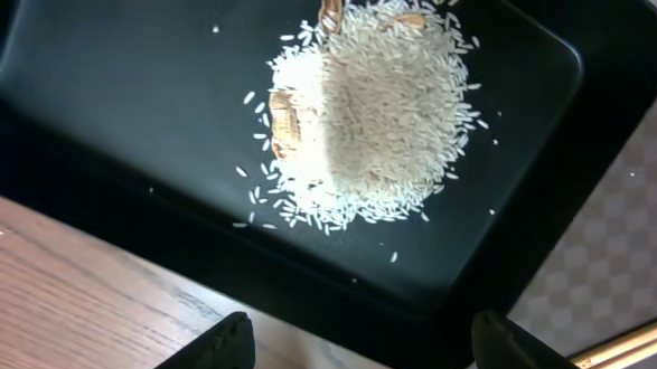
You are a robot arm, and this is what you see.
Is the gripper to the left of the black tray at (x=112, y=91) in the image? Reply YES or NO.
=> NO
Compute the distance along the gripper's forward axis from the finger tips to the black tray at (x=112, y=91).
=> 106 mm
